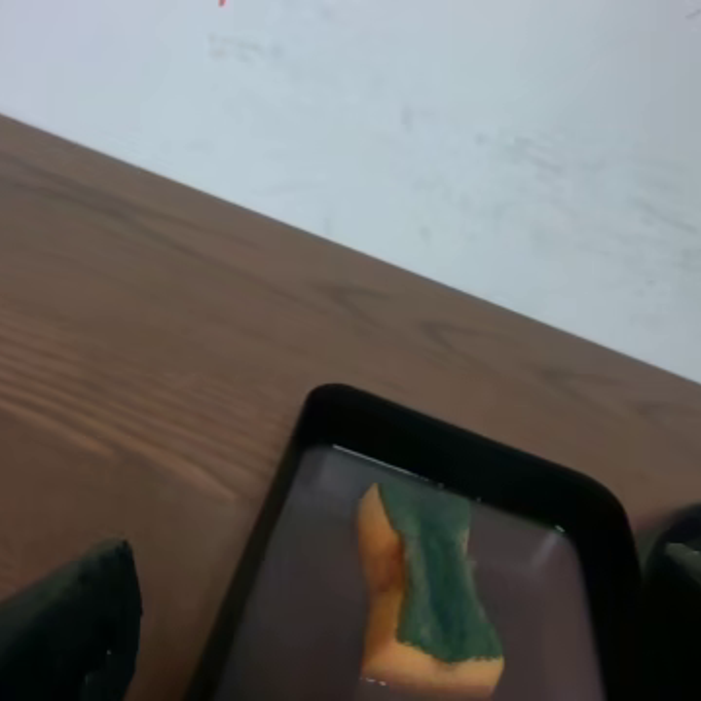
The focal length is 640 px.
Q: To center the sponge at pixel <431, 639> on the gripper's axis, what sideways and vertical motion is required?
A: 1.5 centimeters to the right, 14.0 centimeters down
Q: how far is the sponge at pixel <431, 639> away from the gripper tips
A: roughly 17.5 centimeters
